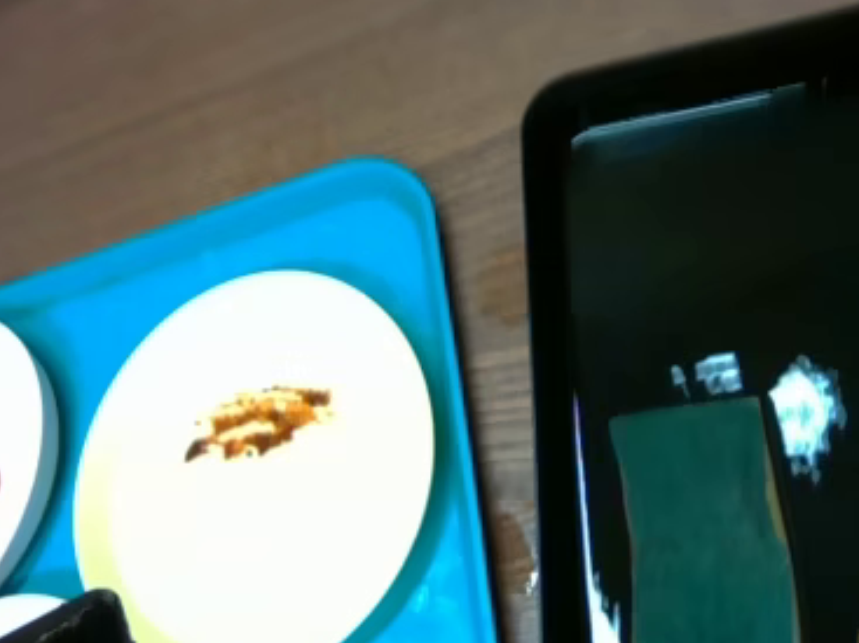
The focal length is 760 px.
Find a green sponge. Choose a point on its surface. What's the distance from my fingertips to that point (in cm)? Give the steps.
Where the fingertips would meet: at (487, 635), depth ≈ 9.5 cm
Green sponge: at (708, 531), depth ≈ 28.1 cm
Ahead = object depth - fingertip depth = 28.1 - 9.5 = 18.6 cm
Right of the fingertips ≈ 8.1 cm
Down from the fingertips ≈ 3.0 cm
Distance = √(ahead² + right² + down²) = √(18.6² + 8.1² + 3.0²) = 20.5 cm
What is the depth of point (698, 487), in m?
0.29
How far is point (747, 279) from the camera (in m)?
0.31
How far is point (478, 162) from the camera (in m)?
0.38
